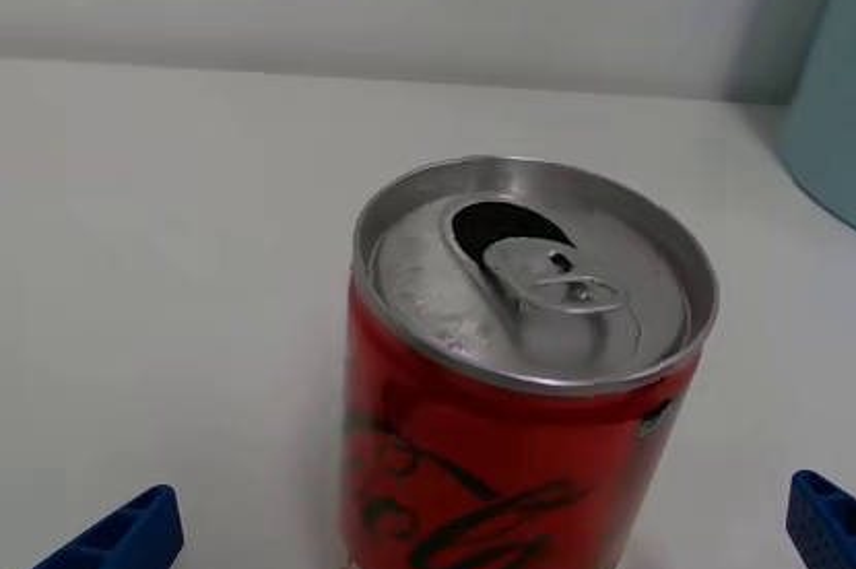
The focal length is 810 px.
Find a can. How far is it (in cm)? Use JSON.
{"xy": [514, 378], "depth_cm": 9.7}
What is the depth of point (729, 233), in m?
0.323
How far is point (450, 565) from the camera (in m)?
0.121
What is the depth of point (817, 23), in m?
0.401
